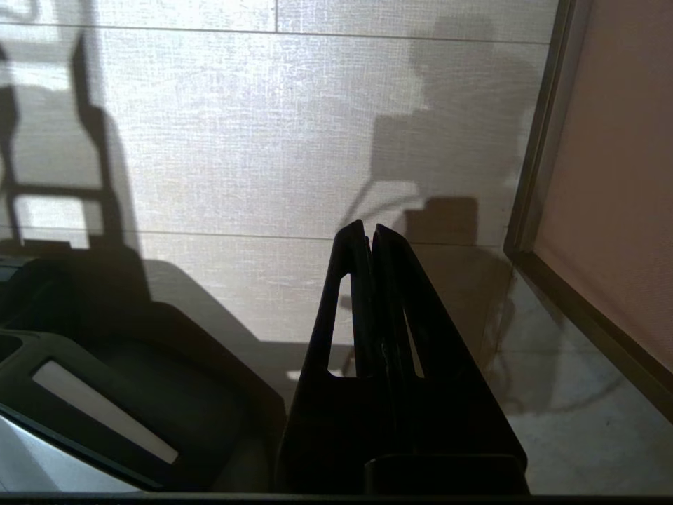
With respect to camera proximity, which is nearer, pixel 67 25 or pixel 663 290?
pixel 663 290

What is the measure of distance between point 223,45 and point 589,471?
68.6cm

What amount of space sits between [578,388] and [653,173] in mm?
356

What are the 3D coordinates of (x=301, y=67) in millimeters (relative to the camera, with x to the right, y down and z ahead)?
(-32, -171, 420)

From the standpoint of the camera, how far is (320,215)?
47.3cm

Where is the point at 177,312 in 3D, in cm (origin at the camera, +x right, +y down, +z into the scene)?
(-18.3, 6.9, 51.8)

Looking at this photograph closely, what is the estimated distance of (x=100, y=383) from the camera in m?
0.329

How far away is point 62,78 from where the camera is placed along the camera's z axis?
0.425m

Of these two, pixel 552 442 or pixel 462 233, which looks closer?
pixel 462 233

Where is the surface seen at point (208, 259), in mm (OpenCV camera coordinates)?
(-139, 7, 493)

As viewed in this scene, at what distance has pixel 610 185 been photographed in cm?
32.9

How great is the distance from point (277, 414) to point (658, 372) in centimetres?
42.3

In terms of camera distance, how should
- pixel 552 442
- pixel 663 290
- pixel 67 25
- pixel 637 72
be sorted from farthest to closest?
pixel 552 442, pixel 67 25, pixel 637 72, pixel 663 290

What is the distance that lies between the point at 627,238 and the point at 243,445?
0.383 m

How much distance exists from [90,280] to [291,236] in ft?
0.770

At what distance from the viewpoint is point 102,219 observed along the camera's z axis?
0.478 meters

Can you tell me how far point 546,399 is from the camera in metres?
0.558

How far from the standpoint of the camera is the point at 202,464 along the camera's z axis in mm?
354

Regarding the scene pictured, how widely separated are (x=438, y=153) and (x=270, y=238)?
0.193 metres

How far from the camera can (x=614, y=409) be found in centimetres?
57.5

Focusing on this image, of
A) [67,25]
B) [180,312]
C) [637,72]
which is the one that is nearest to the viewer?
[637,72]

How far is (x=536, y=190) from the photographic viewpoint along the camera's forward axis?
1.379ft

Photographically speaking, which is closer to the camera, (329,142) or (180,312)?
(329,142)
